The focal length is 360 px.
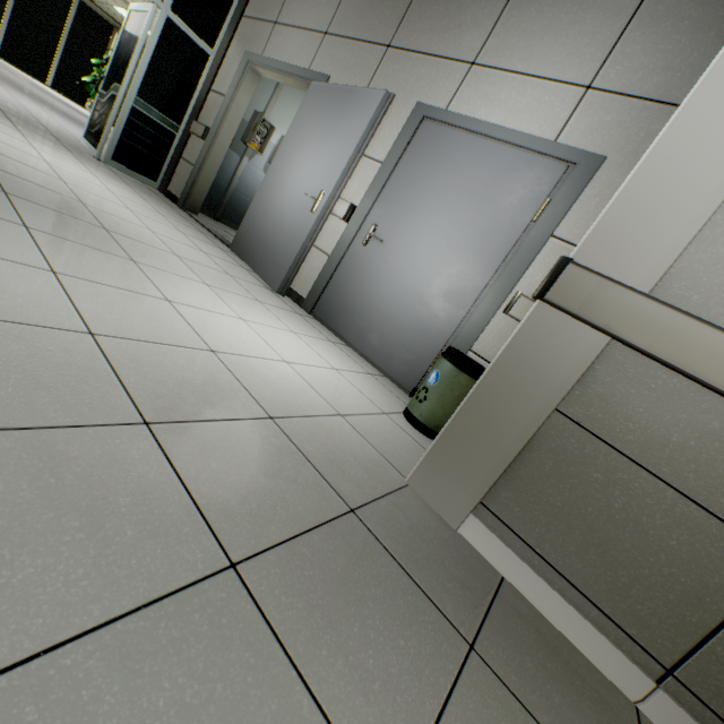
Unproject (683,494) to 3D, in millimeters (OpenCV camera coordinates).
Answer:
(1055, 436, 1187)

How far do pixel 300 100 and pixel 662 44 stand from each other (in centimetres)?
532

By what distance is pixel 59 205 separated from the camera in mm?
2336

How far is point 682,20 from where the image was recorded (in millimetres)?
2352

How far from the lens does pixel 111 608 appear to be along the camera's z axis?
2.05 feet

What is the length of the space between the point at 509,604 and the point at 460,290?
2197mm

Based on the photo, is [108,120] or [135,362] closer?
[135,362]

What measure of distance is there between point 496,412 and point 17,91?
10.0m

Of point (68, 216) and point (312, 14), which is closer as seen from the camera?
point (68, 216)

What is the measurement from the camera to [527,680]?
3.33 ft

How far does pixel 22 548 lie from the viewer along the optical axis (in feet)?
2.06

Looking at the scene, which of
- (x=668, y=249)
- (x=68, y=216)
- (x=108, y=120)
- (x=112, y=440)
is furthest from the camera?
(x=108, y=120)

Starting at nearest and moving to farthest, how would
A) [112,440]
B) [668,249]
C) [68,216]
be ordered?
[112,440]
[668,249]
[68,216]

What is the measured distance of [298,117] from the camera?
3.96 meters

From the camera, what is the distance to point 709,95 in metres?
1.23

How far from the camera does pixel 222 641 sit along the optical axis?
26.5 inches

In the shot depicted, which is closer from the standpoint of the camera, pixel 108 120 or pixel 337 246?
pixel 337 246

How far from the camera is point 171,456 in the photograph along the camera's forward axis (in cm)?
100

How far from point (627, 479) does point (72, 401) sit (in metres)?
1.76

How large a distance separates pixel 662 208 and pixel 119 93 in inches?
240

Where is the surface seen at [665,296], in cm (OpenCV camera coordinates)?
(106, -23, 126)

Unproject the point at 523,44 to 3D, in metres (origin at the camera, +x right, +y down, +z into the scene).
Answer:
(1.28, -2.52, 2.88)

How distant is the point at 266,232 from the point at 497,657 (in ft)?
12.8
